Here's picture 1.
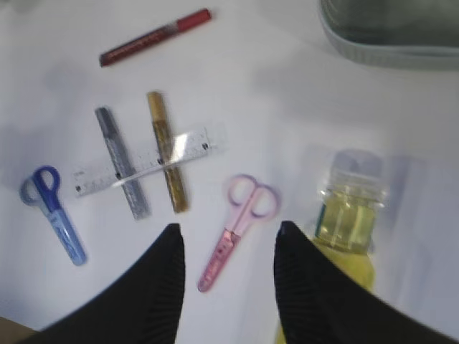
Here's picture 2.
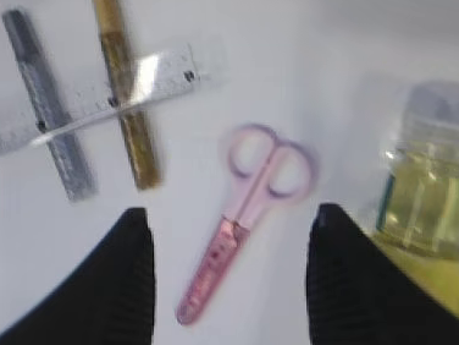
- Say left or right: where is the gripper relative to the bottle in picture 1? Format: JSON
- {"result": "left"}
